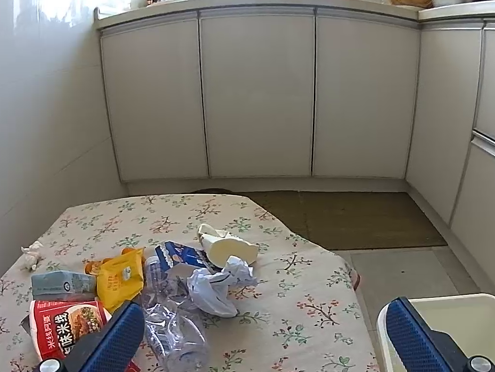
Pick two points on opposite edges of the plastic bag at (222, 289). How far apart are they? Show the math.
Physical size: about 7.6 cm
Opposite edges: (193, 301), (254, 277)
Apparent size = sqrt((254 - 193)^2 + (301 - 277)^2) = 66 px
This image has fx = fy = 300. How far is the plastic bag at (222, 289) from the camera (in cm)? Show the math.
Distance = focal length * physical size / apparent size = 300 * 7.6 / 66 = 34.5 cm
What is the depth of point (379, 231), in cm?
97.2
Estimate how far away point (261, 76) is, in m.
0.96
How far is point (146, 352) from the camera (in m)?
0.30
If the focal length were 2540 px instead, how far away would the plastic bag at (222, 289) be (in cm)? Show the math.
Distance = focal length * physical size / apparent size = 2540 * 7.6 / 66 = 292.5 cm
